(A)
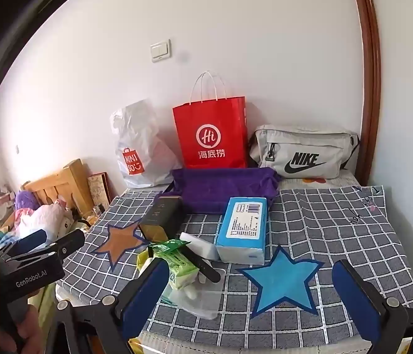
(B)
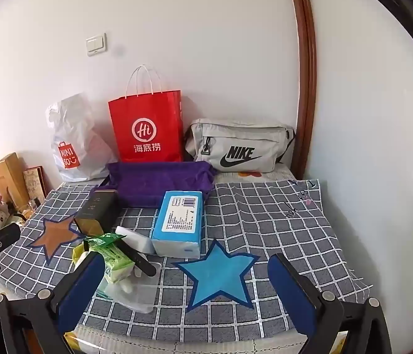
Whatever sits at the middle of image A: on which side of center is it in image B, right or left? left
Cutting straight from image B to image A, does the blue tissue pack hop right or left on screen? right
